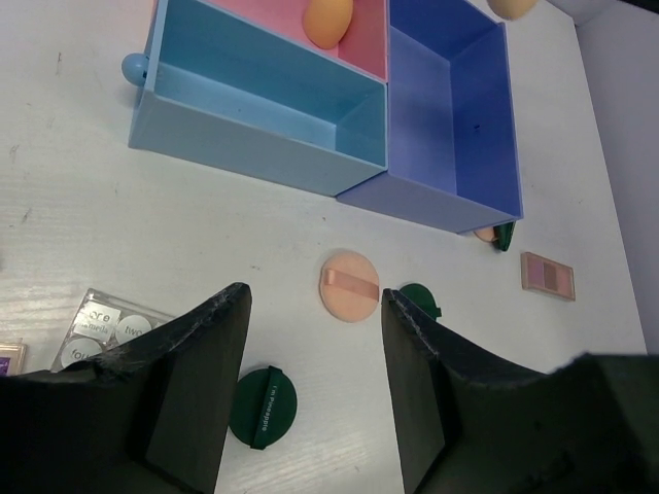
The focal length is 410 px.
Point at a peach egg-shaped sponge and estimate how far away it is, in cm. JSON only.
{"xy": [325, 21], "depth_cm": 35.3}
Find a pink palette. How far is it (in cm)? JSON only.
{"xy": [543, 275], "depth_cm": 50.6}
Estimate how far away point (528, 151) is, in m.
0.559
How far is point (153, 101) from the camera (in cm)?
21.7
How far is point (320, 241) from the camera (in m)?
0.340
